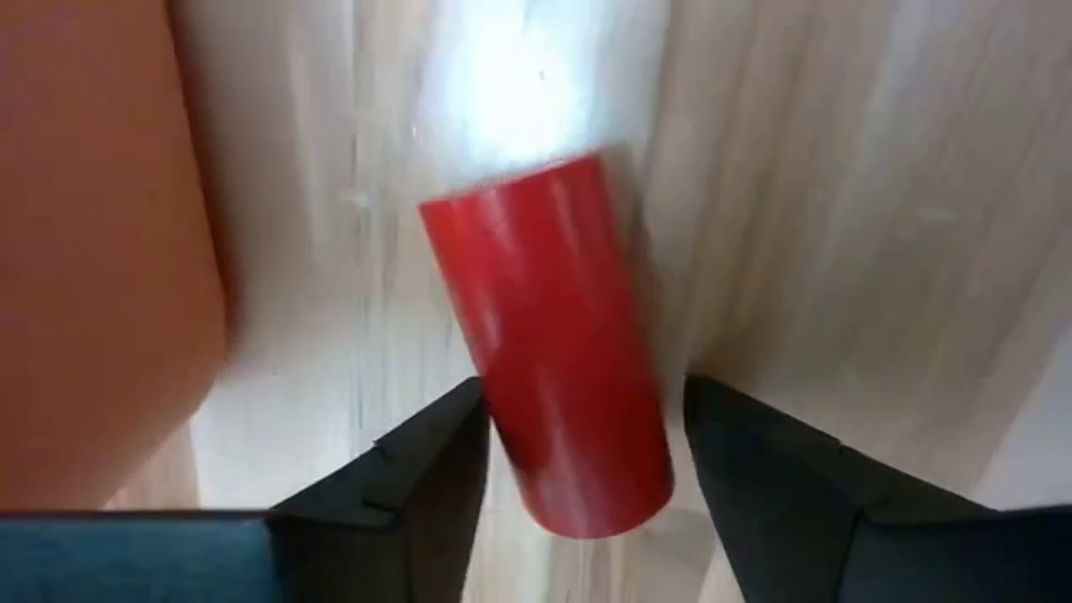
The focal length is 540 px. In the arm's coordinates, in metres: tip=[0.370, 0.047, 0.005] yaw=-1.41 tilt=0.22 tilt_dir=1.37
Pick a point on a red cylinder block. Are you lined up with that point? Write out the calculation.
Red cylinder block: at (550, 335)
Where the gripper would land: (591, 400)
Gap right in the image ≈ -0.004 m
Gap up in the image ≈ 0.021 m
Image right, in the arm's axes = (cos(yaw), sin(yaw)) = (cos(-1.41), sin(-1.41)) = (0.160, -0.987)
Image up, in the arm's axes = (-sin(yaw), cos(yaw)) = (0.987, 0.160)
Move = gap right × image right + gap up × image up = -0.004 × (0.160, -0.987) + 0.021 × (0.987, 0.160) = (0.020, 0.007) m
Goal = tip + move = (0.370, 0.047) + (0.020, 0.007) = (0.390, 0.054) m
Length of the move = √(0.020² + 0.007²) = 0.021 m
Lined up (within 0.02 m)? 0.021 ≥ 0.02, so no
